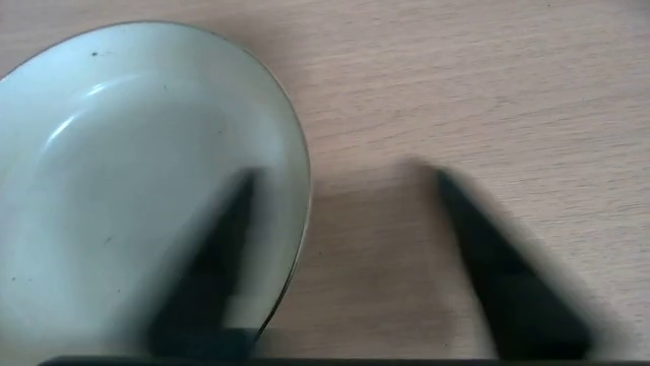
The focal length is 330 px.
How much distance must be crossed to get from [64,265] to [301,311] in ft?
0.374

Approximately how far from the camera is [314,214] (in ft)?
0.490

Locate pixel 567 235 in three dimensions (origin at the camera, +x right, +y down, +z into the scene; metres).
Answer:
(0.099, 0.022, 0.134)

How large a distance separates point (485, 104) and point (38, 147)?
22.1 cm

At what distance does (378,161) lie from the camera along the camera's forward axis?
155 millimetres

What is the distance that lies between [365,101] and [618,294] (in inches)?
5.14

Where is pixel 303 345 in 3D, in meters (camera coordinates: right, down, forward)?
(-0.009, 0.064, 0.131)

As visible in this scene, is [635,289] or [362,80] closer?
[635,289]

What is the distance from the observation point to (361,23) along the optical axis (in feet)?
0.611

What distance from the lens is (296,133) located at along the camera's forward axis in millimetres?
138

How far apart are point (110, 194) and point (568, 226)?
20.6cm

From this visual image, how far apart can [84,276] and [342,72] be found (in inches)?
6.22

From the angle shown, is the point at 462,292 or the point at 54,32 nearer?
the point at 462,292

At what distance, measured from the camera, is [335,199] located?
0.150 meters

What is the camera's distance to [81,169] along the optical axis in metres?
0.163

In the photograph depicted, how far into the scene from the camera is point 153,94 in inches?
6.23

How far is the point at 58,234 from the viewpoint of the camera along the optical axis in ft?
0.521

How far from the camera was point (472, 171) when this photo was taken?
0.148 metres

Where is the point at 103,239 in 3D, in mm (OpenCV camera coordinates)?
(-104, 27, 154)

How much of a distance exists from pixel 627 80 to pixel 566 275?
101mm
